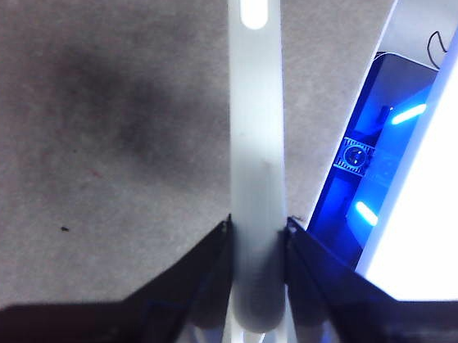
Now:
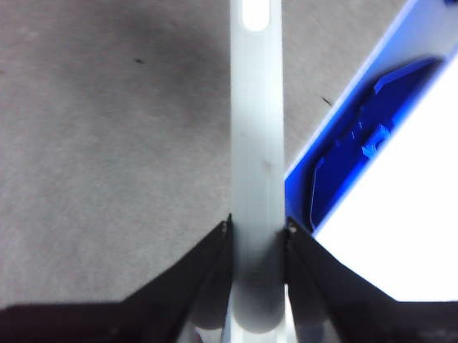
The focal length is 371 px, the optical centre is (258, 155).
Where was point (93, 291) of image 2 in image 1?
out of view
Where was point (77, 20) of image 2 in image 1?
out of view
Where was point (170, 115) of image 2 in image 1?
[117, 282]
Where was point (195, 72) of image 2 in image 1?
[133, 225]
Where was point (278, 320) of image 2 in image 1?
moved
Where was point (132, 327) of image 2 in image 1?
on the gripper
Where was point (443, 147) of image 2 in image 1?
[434, 236]
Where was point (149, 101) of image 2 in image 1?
[88, 273]
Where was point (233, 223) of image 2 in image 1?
on the gripper
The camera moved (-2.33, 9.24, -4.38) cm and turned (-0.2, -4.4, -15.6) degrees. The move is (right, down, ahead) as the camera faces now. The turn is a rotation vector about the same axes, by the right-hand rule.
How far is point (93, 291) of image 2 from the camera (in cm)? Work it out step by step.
Match in image 1: out of view, so can't triangulate
Depth ~ 31.2 cm
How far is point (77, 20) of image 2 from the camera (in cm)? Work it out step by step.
Match in image 1: out of view, so can't triangulate
Depth ~ 30.9 cm
